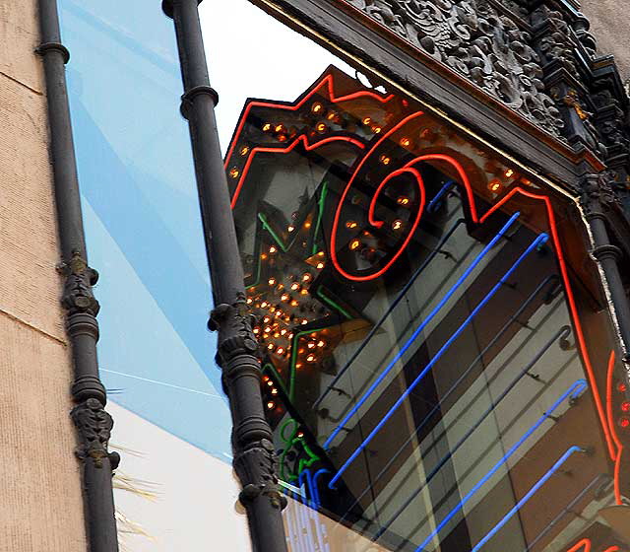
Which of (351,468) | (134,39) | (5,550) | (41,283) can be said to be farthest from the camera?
(351,468)

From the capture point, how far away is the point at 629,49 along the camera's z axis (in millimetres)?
10258

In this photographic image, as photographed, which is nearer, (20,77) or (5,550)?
(5,550)

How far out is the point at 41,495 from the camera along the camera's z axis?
4324mm

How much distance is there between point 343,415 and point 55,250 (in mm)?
4403

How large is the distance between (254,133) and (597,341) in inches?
88.7

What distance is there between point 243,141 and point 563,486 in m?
2.86

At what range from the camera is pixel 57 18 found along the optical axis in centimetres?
576

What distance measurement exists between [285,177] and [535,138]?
159 centimetres

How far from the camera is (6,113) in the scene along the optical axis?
5.25 metres

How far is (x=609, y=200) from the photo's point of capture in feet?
27.2

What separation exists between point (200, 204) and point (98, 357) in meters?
0.99

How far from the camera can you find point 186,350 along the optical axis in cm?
518

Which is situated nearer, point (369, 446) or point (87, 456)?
point (87, 456)

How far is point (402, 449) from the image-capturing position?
915cm

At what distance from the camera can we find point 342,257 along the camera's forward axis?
9.29m

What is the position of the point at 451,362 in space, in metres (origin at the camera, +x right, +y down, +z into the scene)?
(0.86, 0.55, 9.11)

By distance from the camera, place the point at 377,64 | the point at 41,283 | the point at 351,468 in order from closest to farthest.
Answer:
the point at 41,283 → the point at 377,64 → the point at 351,468

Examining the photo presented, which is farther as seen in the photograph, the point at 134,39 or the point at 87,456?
the point at 134,39

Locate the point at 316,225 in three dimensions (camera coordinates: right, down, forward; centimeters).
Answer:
(1, -32, 911)

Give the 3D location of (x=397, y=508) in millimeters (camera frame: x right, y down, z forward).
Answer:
(503, 1418, 8797)

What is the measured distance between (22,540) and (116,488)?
0.52 meters

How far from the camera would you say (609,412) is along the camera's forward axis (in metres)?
8.00
